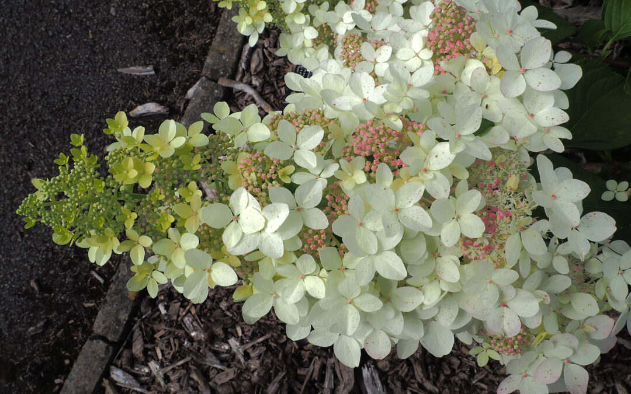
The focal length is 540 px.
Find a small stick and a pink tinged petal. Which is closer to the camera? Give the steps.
Small stick: pixel (246, 91), depth ≈ 49.1 cm
Pink tinged petal: pixel (542, 79), depth ≈ 24.1 cm
Depths: 24.1 < 49.1
Closer: pink tinged petal
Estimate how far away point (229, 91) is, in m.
0.496
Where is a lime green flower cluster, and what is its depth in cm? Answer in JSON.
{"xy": [142, 205], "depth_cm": 25.4}
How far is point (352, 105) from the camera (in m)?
0.249
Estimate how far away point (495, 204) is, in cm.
24.8
